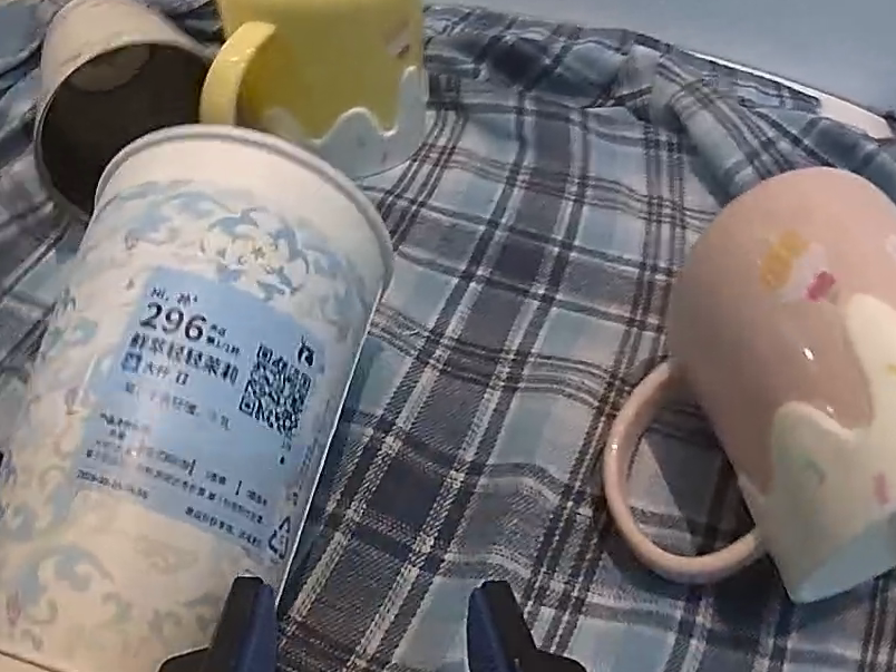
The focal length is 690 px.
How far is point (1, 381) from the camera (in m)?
0.227
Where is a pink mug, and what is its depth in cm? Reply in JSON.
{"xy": [867, 409], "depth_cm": 11.2}
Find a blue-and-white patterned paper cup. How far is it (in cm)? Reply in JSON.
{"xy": [230, 269], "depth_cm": 13.0}
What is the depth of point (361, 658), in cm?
16.3
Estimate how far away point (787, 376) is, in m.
0.131
